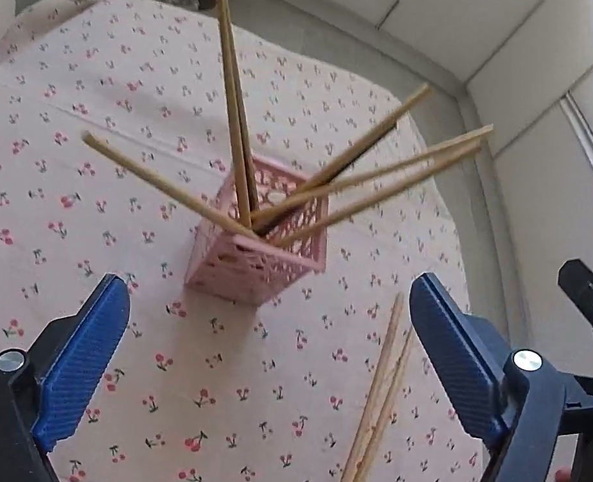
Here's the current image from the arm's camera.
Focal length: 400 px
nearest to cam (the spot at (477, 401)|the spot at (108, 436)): the spot at (477, 401)
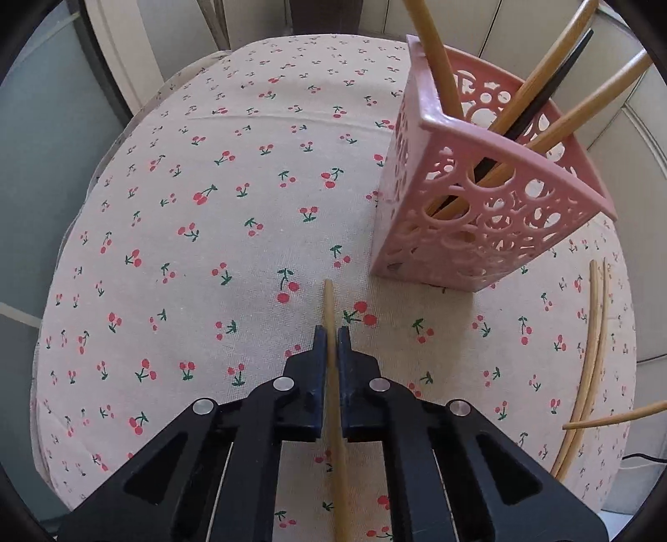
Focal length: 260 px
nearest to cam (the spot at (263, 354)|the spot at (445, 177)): the spot at (445, 177)
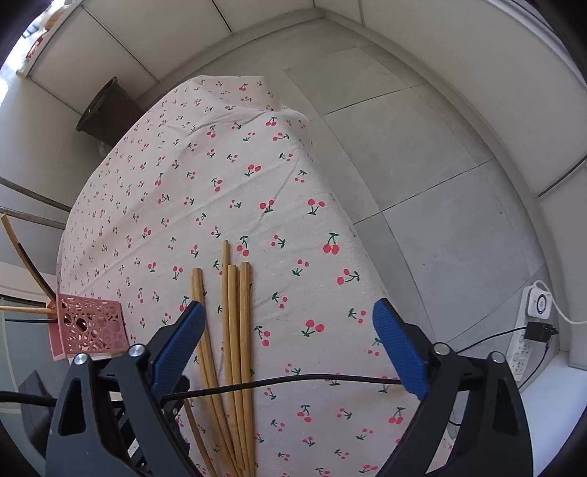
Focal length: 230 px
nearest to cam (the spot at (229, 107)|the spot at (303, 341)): the spot at (303, 341)
